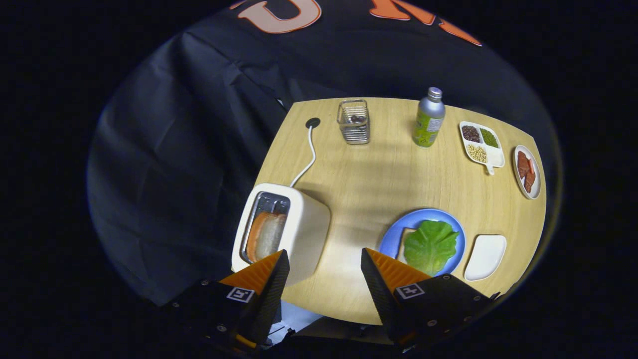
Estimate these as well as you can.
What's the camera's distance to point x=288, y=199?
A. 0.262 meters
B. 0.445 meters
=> A
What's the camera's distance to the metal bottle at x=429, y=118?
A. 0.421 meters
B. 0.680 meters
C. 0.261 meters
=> C
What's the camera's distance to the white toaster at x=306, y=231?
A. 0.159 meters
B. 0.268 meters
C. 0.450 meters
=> B
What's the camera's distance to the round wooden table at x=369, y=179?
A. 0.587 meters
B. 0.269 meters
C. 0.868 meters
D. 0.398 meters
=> D
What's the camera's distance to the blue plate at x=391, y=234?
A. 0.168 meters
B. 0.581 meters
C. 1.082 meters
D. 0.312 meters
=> D
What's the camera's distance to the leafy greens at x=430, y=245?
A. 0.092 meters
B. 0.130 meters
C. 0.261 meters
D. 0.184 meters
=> C
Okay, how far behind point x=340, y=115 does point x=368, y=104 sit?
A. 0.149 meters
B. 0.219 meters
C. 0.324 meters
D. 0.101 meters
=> D
